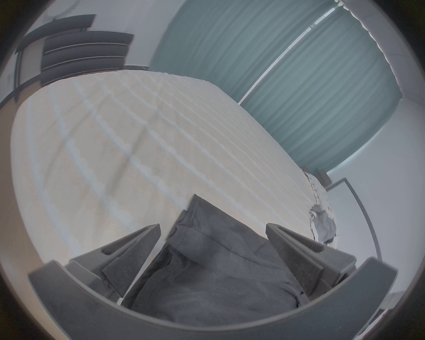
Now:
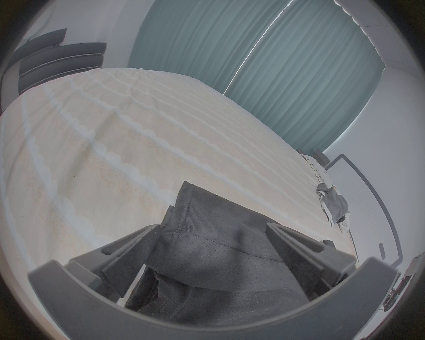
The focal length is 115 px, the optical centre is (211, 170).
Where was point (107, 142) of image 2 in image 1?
[140, 156]
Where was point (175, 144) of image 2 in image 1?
[190, 162]
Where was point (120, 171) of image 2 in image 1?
[151, 181]
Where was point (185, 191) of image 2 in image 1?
[194, 201]
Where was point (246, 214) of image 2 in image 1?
[233, 222]
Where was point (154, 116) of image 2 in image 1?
[176, 133]
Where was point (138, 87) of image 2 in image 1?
[162, 97]
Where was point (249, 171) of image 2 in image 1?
[244, 189]
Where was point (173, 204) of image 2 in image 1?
[186, 209]
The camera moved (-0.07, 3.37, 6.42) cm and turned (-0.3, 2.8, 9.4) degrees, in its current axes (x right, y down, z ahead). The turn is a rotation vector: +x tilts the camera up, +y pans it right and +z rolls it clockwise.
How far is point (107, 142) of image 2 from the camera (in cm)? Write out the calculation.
Same point in image 1: (140, 156)
Lens distortion: too large to triangulate
Estimated depth ≈ 12.1 cm
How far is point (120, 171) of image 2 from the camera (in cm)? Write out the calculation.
Same point in image 1: (151, 181)
Lens distortion: too large to triangulate
Estimated depth ≈ 11.3 cm
